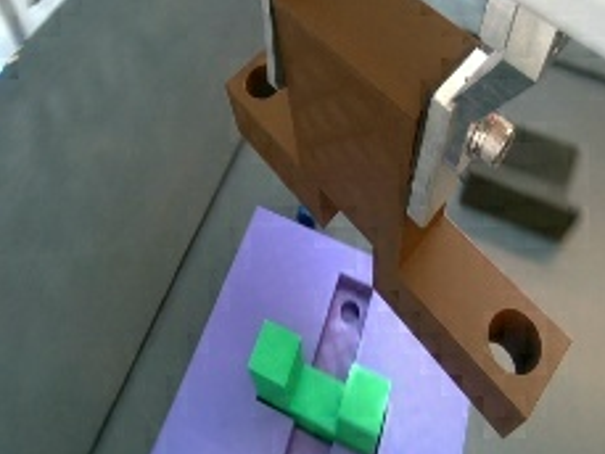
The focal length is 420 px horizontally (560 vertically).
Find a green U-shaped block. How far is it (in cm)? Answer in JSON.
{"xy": [350, 413], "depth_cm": 28.8}
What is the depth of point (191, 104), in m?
0.477
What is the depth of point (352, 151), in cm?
15.3
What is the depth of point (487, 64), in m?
0.100
